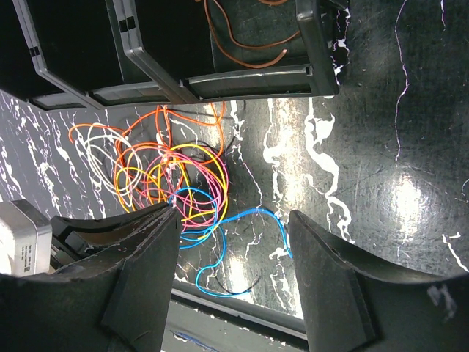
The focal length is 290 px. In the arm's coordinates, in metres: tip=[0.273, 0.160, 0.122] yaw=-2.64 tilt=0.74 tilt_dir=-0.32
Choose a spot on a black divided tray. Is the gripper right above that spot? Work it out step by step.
Black divided tray: pixel (98, 54)
Where the gripper would land: (305, 163)
Error right in the picture: about -0.210 m
Error up in the picture: about 0.090 m
Picture right, in the arm's axes = (cos(yaw), sin(yaw)) = (cos(-2.64), sin(-2.64)) = (-0.877, -0.481)
Picture up, in the arm's axes = (-sin(yaw), cos(yaw)) = (0.481, -0.877)
Move = error right * picture right + error up * picture up = -0.210 * (-0.877, -0.481) + 0.090 * (0.481, -0.877) = (0.227, 0.022) m
New position = tip + move = (0.273, 0.160) + (0.227, 0.022) = (0.500, 0.182) m
Distance to move = sqrt(0.227^2 + 0.022^2) = 0.228 m
Lined up (within 0.02 m)? 0.228 >= 0.02, so no
